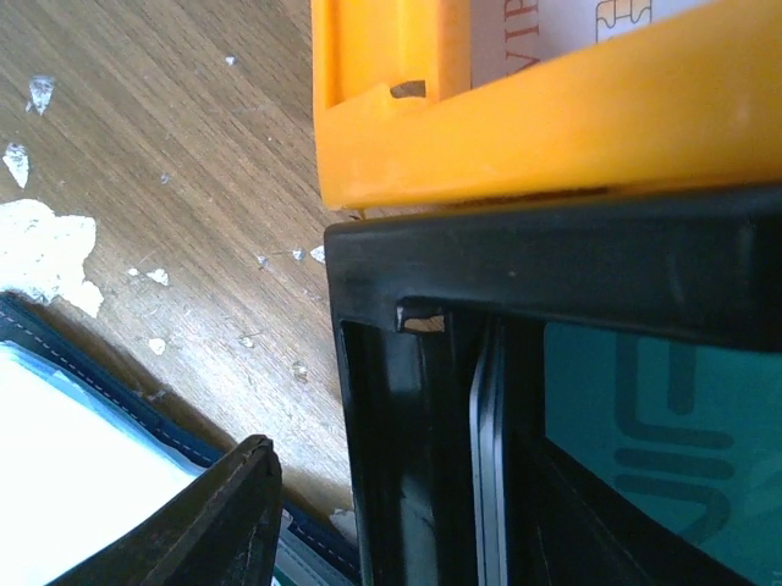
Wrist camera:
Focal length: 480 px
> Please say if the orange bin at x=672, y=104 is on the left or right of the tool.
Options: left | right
right
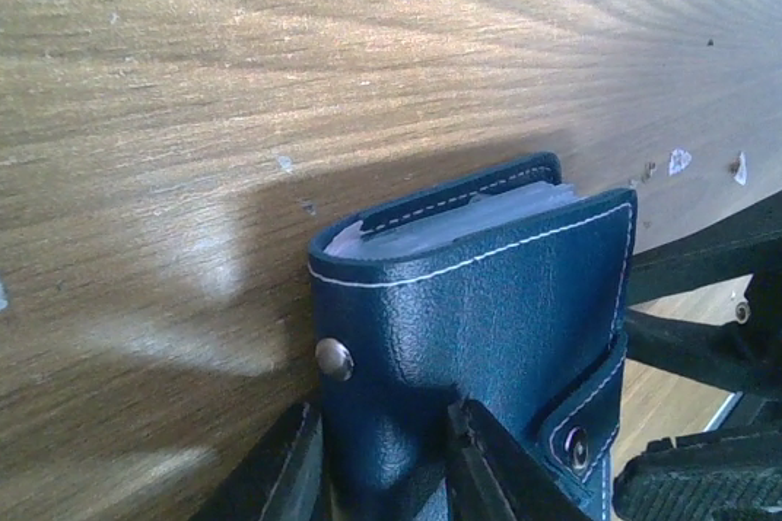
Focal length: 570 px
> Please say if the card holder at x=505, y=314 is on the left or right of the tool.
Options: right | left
right
